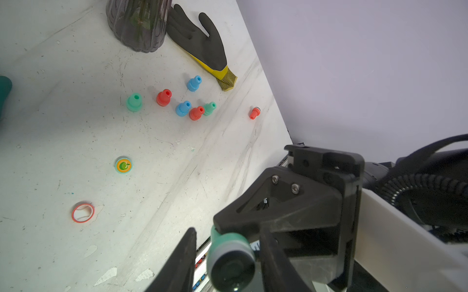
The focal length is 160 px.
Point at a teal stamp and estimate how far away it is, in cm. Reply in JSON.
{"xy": [229, 256], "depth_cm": 8.2}
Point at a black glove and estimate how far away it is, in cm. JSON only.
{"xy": [200, 43], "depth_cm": 42.9}
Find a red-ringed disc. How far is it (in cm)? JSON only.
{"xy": [83, 212], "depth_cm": 24.7}
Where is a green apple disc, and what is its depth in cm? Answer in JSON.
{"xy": [123, 165], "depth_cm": 29.4}
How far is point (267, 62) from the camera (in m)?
0.674
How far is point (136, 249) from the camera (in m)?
0.286
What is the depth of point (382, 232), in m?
0.101
